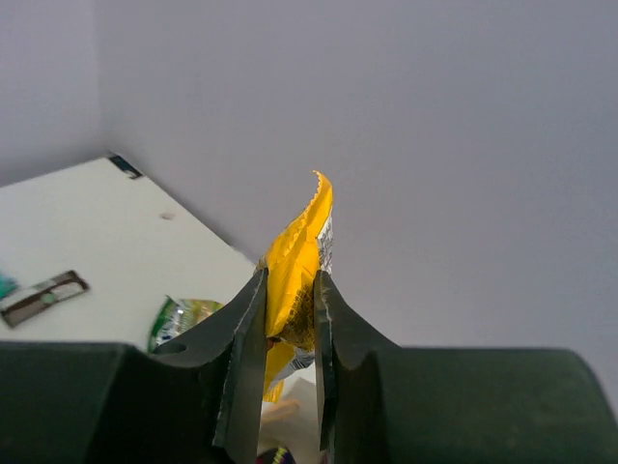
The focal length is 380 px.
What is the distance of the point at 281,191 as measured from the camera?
72.4 cm

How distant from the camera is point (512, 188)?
18.89 inches

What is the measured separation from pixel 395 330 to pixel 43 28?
90.3cm

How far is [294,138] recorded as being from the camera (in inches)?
25.58

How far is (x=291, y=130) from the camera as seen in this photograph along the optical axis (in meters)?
0.647

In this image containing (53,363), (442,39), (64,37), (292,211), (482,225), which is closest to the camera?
(53,363)

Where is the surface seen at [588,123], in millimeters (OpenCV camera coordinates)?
(304, -124, 407)

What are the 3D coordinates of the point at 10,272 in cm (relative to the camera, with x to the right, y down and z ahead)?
(-54.6, 6.3, 68.1)

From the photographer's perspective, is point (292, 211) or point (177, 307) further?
point (292, 211)

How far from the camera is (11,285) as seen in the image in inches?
25.52

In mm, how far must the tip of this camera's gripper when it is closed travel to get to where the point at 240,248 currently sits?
747

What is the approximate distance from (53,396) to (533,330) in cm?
62.5

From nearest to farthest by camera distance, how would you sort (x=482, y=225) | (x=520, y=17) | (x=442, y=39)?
(x=520, y=17)
(x=442, y=39)
(x=482, y=225)

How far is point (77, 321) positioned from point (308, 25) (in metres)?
0.617

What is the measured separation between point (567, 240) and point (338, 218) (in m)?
0.340

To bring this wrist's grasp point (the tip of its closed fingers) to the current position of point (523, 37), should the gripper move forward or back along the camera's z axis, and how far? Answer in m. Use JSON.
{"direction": "forward", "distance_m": 0.259}

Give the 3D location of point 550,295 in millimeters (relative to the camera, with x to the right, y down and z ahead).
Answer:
(326, 78, 506)

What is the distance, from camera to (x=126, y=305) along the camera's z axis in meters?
0.700

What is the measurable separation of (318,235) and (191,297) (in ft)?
2.184

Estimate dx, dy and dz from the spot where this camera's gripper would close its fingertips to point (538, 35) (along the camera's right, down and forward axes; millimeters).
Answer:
(252, -233, 251)

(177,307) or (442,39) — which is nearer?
(442,39)

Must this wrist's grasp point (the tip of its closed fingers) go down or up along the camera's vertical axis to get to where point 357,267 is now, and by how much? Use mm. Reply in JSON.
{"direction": "down", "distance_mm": 37}

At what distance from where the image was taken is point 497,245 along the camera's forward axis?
52.1cm

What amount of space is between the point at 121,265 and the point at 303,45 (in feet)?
1.784

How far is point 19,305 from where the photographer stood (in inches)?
24.70

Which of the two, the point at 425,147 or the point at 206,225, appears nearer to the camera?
the point at 425,147

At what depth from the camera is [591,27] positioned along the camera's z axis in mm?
374
